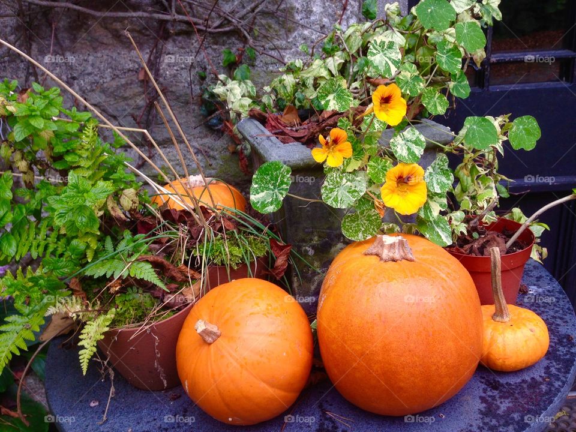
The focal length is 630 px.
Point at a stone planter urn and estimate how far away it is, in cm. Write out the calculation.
Position in the image: (315, 215)
Opposite edges: (292, 293), (387, 129)
Span in the image = sqrt((387 - 292)^2 + (293 - 129)^2) = 190 px
Physical span ≈ 31.7 cm
Distance = focal length * physical span / span in the image = 630 * 31.7 / 190 = 105.1 cm
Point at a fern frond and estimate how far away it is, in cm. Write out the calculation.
Position in the image: (93, 337)
Opposite edges: (82, 373), (110, 310)
Span in the image = sqrt((110 - 82)^2 + (373 - 310)^2) = 69 px
Physical span ≈ 9.4 cm
Distance = focal length * physical span / span in the image = 630 * 9.4 / 69 = 85.8 cm
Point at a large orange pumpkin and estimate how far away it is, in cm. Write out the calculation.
Position in the image: (398, 324)
Opposite edges: (386, 236), (411, 413)
Span in the image = sqrt((411 - 386)^2 + (413 - 236)^2) = 179 px
Physical span ≈ 24.1 cm
Distance = focal length * physical span / span in the image = 630 * 24.1 / 179 = 84.8 cm
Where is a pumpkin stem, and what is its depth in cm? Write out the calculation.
Position in the image: (498, 288)
Opposite edges: (494, 247), (501, 321)
Span in the image = sqrt((501 - 494)^2 + (321 - 247)^2) = 74 px
Physical span ≈ 11.2 cm
Distance = focal length * physical span / span in the image = 630 * 11.2 / 74 = 95.4 cm
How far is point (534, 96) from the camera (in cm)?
136.1
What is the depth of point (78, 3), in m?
1.31
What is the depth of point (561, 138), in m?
1.39
